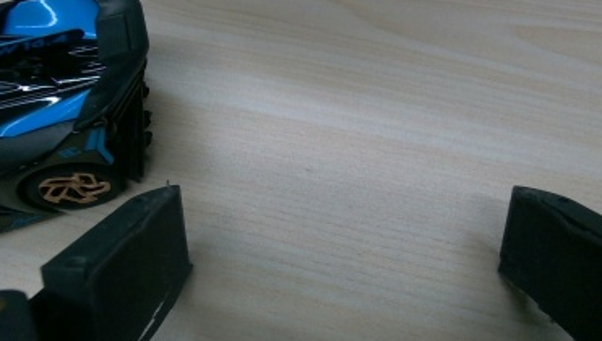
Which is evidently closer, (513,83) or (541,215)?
(541,215)

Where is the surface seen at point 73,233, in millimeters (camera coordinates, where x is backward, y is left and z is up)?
(-106, 67, -19)

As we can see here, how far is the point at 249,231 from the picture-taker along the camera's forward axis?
0.342 ft

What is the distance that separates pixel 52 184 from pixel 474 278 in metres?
0.12

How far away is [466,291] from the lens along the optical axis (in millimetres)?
94

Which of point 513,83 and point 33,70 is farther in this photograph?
point 513,83

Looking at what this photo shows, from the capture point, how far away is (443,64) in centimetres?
13.3

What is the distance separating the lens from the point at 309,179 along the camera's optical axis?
0.11 meters

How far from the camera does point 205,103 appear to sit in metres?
0.13

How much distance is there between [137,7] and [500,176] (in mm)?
119

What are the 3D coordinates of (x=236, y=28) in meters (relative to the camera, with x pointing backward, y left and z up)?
(-0.146, 0.026, 0.058)

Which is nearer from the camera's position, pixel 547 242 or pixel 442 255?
pixel 547 242

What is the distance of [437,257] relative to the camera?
0.323 feet

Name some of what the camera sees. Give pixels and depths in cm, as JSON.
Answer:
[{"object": "toy car", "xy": [51, 104], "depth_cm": 9.2}]

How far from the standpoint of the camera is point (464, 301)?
0.09 metres

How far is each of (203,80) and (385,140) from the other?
70mm

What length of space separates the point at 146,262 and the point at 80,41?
0.07m

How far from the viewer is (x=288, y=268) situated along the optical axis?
99 millimetres
